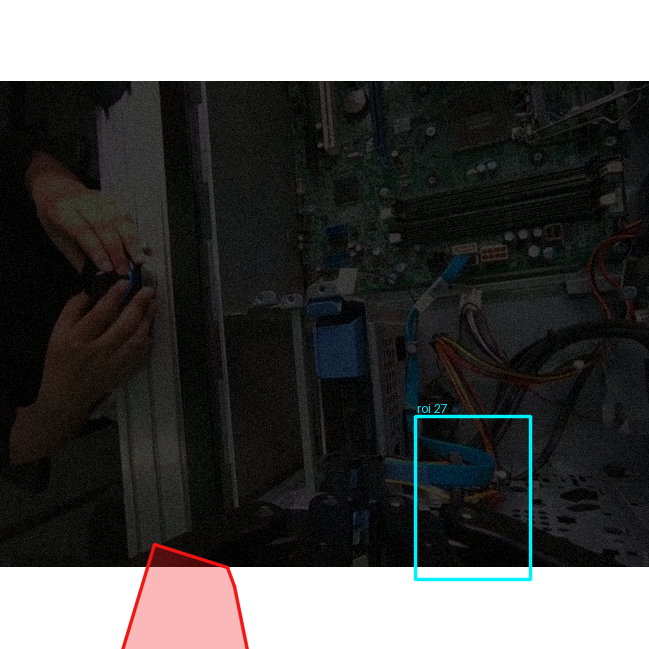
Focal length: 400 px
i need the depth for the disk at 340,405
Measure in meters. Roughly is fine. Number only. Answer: 0.20
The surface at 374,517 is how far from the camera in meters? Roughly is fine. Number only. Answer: 0.12
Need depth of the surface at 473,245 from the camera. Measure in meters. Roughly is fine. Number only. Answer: 0.30
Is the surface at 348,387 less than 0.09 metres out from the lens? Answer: No
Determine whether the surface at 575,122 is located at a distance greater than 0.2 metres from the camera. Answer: Yes
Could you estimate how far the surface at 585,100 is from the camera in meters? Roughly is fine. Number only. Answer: 0.27
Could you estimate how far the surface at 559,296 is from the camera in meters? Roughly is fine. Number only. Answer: 0.29
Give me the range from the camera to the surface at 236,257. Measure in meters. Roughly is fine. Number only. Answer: 0.28
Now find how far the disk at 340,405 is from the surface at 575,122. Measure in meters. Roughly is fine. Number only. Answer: 0.25
